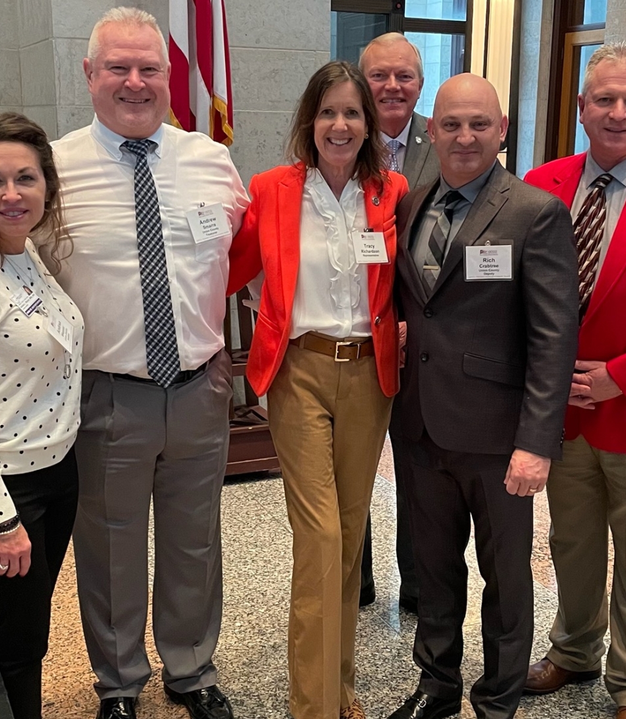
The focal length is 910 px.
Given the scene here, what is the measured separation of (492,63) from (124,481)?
3.07 m

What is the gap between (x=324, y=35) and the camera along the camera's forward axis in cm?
462

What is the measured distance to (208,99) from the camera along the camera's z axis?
13.4 ft

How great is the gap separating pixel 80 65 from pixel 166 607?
2.68 m

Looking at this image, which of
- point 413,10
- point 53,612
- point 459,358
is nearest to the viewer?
point 459,358

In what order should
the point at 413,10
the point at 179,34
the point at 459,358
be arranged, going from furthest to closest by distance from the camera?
the point at 413,10, the point at 179,34, the point at 459,358

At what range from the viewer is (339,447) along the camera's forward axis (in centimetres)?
236

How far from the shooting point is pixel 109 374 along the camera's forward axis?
226cm

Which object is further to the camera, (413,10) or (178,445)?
(413,10)

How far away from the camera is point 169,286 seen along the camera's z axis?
225 centimetres

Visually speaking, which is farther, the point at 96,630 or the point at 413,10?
the point at 413,10

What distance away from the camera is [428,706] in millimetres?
2510

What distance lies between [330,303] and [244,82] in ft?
8.34

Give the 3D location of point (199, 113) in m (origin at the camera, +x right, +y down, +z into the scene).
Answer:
(-0.51, -1.10, 4.06)

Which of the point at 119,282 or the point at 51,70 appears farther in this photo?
the point at 51,70

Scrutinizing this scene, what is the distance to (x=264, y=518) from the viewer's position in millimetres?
4041

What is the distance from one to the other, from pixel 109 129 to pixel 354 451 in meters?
1.02

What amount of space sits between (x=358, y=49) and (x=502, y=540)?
7410 millimetres

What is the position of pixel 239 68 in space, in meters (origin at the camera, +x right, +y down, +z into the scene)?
(-0.36, -1.42, 4.47)

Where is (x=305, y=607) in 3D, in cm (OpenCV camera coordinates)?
(-2, 65, 237)

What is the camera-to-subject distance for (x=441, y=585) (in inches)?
96.4

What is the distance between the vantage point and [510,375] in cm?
218

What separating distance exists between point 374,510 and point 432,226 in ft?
7.00
